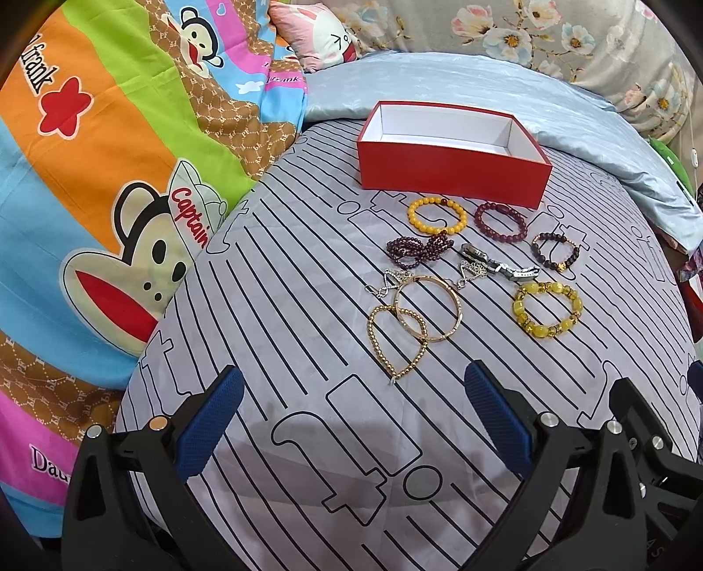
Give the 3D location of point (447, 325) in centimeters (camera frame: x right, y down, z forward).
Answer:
(7.7, 3.2, 20.6)

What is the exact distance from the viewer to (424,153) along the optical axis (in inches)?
10.18

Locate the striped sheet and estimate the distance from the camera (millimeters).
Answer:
[273,308], 234 millimeters

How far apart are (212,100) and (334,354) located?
461 mm

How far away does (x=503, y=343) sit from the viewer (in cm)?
18.9

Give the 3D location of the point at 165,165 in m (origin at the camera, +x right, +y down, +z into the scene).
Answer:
(-0.209, -0.135, 0.230)

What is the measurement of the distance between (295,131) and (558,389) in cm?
56.3

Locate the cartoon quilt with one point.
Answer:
(101,185)

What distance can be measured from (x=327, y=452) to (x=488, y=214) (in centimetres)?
28.4

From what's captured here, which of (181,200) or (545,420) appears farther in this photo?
(181,200)

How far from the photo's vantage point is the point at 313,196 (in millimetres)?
321

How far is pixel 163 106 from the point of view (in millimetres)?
228

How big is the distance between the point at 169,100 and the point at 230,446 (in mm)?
419

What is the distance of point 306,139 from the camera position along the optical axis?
1.434 ft

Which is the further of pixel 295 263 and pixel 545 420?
pixel 295 263

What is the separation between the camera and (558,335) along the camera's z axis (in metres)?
0.18

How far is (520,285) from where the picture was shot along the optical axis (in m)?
0.22

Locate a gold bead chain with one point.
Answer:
(398, 343)

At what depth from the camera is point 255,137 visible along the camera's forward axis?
0.44 m

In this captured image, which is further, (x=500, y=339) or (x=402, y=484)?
(x=500, y=339)
